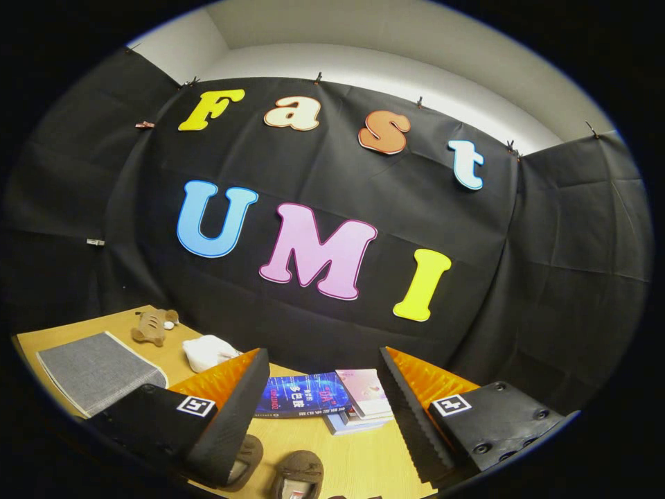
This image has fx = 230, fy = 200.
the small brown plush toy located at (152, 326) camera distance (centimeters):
55
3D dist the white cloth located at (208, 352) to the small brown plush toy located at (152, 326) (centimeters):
28
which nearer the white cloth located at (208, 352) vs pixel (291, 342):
white cloth located at (208, 352)
